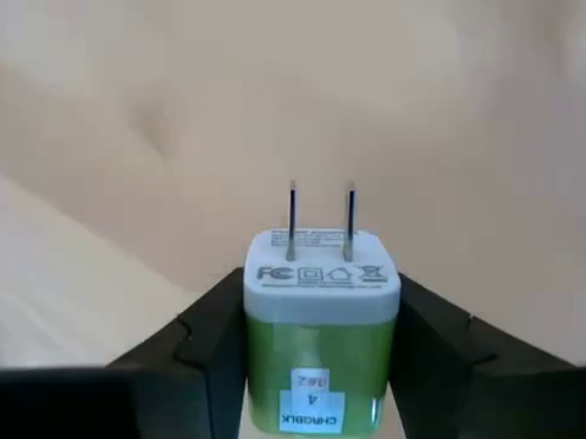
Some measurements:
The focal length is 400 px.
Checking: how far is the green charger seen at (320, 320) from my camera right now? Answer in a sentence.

The green charger seen at (320, 320) is at a depth of 7.7 cm.

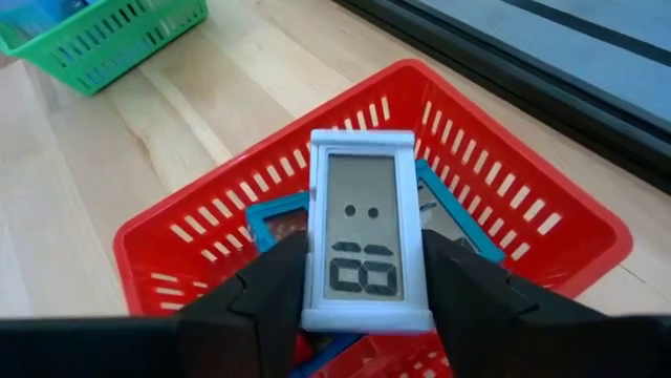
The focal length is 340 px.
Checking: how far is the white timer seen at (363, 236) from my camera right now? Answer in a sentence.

The white timer seen at (363, 236) is at a depth of 10.2 cm.

